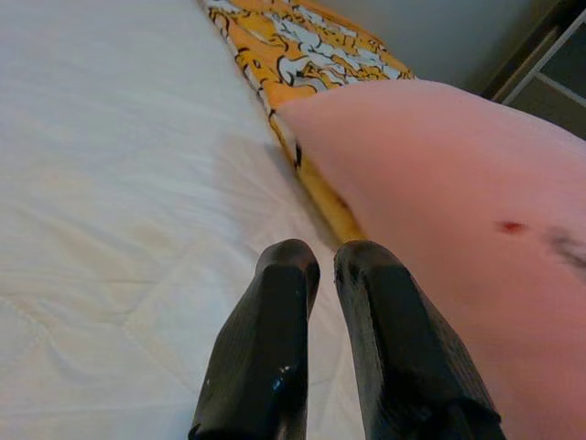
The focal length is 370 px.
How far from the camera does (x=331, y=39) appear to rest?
0.91 meters

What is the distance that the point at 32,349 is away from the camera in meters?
0.17

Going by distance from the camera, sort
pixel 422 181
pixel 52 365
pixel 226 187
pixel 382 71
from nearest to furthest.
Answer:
pixel 52 365 → pixel 422 181 → pixel 226 187 → pixel 382 71

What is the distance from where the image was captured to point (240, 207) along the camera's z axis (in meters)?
0.31

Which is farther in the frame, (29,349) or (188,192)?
(188,192)

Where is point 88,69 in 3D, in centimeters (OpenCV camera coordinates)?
(-19.8, -14.3, 35.3)

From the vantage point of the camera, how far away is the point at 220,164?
338 millimetres

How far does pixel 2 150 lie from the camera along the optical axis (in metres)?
0.24

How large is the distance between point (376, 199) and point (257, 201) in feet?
0.34

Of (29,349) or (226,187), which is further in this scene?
(226,187)

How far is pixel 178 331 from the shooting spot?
0.20 meters

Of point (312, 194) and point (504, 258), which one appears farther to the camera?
point (312, 194)

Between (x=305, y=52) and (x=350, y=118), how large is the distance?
470mm

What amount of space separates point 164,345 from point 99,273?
55mm

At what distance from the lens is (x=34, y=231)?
0.21 m

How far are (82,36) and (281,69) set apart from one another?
26.7cm

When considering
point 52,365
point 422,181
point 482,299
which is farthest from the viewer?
point 422,181

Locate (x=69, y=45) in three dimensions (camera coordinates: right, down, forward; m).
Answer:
(-0.224, -0.172, 0.367)

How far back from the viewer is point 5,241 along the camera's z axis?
19.5 centimetres

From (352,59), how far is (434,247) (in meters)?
0.74

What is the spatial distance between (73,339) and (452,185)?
0.23 metres

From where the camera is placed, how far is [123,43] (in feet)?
1.40

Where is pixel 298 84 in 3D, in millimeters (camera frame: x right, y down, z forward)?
(3, -194, 536)
